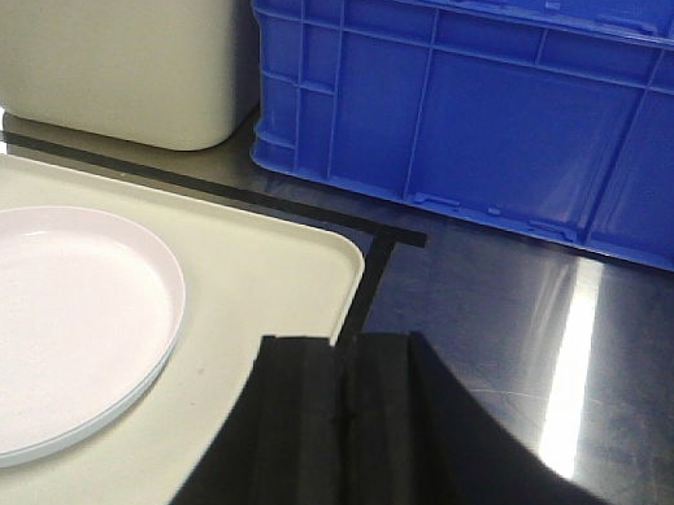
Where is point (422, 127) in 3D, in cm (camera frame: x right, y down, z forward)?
(6.3, -9.2, 46.8)

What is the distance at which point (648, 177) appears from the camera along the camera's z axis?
434 millimetres

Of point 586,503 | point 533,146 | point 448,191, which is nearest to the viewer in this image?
point 586,503

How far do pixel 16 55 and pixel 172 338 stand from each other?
308mm

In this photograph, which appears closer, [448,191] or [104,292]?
[104,292]

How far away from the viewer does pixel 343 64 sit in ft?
1.496

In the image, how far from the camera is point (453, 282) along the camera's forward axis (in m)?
0.445

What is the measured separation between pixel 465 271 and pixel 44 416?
27.5 cm

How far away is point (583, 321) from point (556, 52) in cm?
17.5

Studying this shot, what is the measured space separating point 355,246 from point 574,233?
0.167 m

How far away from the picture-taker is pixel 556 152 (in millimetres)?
446

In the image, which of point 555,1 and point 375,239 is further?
point 375,239

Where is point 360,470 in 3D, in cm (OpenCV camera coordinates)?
(0.3, 2.8, 8.5)

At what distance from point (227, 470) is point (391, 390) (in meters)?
0.029

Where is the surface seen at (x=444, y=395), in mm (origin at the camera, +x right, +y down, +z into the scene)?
(16, 21, 95)

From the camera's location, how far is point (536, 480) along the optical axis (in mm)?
76

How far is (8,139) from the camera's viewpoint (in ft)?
1.800

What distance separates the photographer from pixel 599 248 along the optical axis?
1.554 ft

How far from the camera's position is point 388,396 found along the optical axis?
99 millimetres

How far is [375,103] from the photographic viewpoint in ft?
1.531

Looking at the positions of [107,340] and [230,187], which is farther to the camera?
[230,187]

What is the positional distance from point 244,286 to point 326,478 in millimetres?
348

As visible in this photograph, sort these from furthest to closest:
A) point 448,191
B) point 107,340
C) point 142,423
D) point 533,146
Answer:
point 448,191 → point 533,146 → point 107,340 → point 142,423
